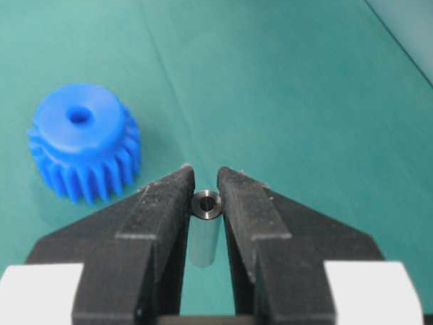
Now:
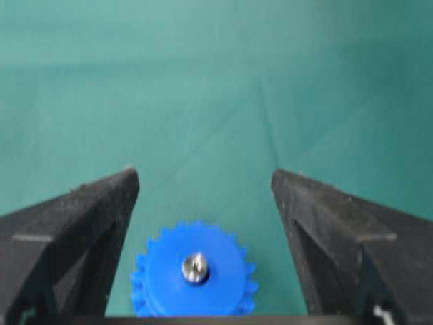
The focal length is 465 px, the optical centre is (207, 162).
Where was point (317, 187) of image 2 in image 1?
on the gripper
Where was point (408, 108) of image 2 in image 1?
[272, 12]
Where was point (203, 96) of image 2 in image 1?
[95, 17]
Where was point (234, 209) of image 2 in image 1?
[126, 93]
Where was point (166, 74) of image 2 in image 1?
[63, 3]
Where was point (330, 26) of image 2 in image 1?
out of view
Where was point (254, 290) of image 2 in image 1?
[135, 132]
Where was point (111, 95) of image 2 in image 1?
[14, 22]
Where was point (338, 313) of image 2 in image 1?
on the gripper
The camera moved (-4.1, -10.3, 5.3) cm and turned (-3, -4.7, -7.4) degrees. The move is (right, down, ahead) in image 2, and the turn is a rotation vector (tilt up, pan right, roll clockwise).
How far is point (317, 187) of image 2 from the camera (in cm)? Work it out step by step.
In image 1: it moves with the camera, so can't triangulate
Depth by eye ≈ 12.7 cm
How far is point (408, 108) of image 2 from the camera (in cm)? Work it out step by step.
In image 1: (272, 12)
Lens distortion: small
Without the rotation = (272, 12) rotated by (3, 4.7, 7.4) degrees = (334, -6)
Parallax in y = -6 - 108 = -114 px
Pixels from centre = -6 - 162 = -168 px
Depth = (focal length × move down - pixels from centre × move ahead) / parallax = (465 × (-10.3) - (-168) × 5.3) / (-114) = (-4789.5 - (-890.4)) / (-114) = -3899.1 / (-114) = 34.2 cm
